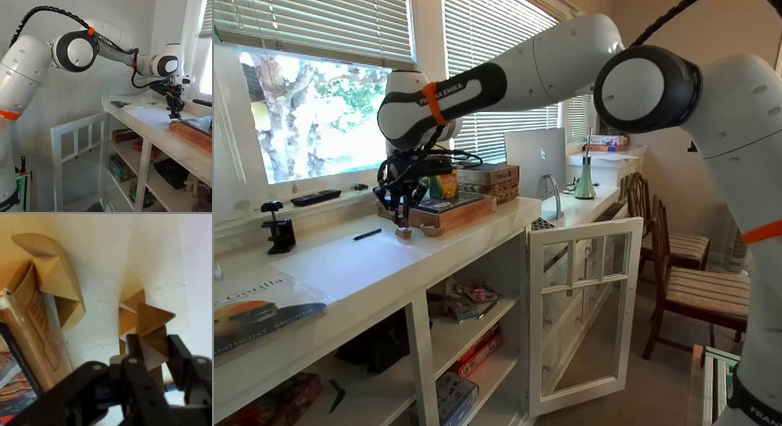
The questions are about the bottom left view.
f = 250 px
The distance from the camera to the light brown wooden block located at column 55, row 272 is 160 mm.
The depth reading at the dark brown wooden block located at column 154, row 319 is 173 mm.
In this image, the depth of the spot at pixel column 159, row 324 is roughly 170 mm.
